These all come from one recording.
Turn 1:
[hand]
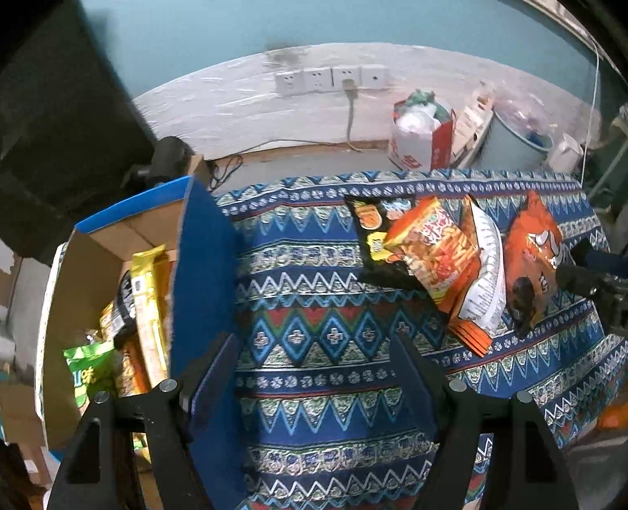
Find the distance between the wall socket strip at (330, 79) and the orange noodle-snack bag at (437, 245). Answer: 0.681 metres
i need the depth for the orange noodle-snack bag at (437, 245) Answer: 0.206 metres
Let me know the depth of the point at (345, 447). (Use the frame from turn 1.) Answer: 0.179 metres
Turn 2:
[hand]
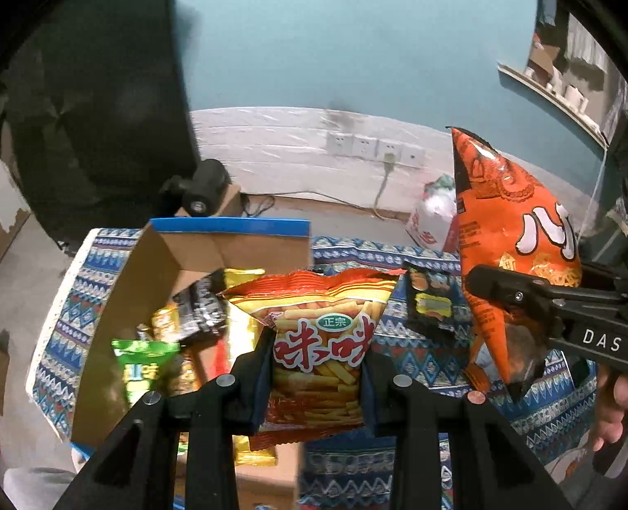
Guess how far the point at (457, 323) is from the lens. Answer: 0.334 metres
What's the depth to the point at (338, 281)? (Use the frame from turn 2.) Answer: 0.111 metres
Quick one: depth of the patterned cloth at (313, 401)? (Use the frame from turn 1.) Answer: 0.199 metres
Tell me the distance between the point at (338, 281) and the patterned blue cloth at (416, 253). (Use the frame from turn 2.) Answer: 0.321 metres
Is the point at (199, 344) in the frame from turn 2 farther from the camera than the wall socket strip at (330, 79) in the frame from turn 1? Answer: no
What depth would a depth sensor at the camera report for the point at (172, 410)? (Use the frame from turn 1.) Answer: 0.058 metres
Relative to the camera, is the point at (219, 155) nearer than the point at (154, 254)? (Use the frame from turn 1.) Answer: no
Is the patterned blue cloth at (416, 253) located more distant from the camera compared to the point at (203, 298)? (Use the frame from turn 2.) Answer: yes
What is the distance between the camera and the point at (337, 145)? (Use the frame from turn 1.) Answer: 0.867 metres
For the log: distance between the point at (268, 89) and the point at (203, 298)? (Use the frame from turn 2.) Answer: 0.706 metres
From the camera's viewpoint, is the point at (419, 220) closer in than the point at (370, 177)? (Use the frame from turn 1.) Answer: yes
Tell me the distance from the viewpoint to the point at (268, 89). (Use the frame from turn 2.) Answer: 0.678 metres
